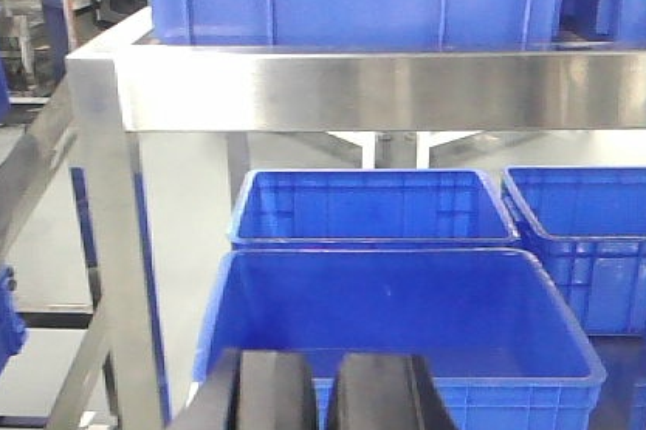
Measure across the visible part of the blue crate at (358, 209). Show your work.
True size ≈ 41.3 cm
Edges: (234, 209), (504, 209)
Size in pixels = 504 - 234 = 270 px
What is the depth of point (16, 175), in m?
1.036
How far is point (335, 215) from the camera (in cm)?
139.0
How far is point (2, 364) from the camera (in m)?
1.253
